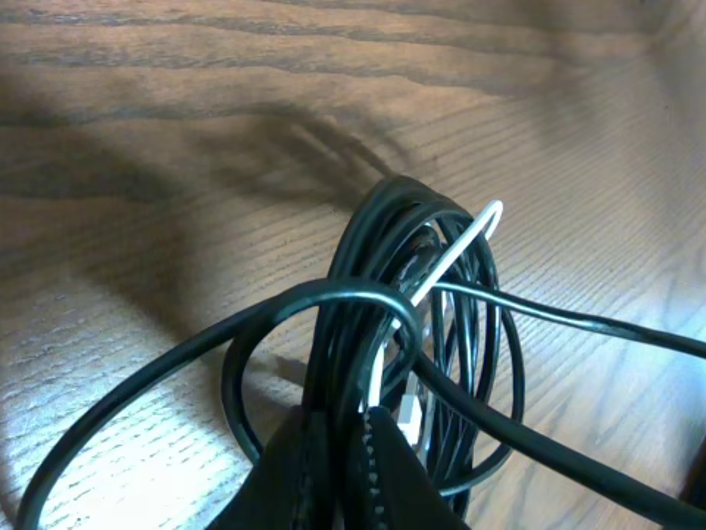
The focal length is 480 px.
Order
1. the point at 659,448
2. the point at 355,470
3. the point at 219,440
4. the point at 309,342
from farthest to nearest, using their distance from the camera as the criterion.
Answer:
the point at 659,448
the point at 309,342
the point at 219,440
the point at 355,470

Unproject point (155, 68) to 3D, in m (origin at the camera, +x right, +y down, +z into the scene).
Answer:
(-0.056, -0.056, 0.134)

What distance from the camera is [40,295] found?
0.12 metres

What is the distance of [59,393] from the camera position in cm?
12.0

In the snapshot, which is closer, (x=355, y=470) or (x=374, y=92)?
(x=355, y=470)

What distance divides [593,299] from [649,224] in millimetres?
106

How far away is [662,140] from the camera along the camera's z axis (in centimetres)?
38.5

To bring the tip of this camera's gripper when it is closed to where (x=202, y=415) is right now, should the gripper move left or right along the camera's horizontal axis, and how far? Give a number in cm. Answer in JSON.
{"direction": "left", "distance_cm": 4.3}

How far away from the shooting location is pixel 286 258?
16.3 centimetres

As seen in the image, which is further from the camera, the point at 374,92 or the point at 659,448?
the point at 659,448

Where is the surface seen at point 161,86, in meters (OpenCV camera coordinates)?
(-0.055, -0.051, 0.135)

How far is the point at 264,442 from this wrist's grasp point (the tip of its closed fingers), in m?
0.07

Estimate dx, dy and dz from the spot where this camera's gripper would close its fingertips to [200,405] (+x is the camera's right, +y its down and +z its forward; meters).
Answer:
(-0.043, 0.009, 0.049)

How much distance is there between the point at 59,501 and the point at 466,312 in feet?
0.40

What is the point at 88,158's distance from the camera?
0.12 meters

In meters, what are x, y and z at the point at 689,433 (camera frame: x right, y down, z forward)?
(0.308, 0.154, 0.441)

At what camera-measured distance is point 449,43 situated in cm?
21.6

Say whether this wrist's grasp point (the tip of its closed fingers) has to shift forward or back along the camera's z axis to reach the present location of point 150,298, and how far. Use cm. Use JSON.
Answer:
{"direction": "forward", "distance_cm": 3.9}

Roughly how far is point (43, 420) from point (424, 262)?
4.05 inches

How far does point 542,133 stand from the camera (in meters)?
0.27

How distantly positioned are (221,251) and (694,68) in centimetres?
48.3

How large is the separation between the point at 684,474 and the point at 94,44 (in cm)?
54.4

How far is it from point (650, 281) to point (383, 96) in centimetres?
29.7

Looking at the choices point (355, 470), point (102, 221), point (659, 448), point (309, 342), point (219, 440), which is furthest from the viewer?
point (659, 448)

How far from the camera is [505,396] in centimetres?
24.8

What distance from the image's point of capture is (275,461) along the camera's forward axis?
0.07 m

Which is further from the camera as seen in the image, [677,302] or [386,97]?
[677,302]
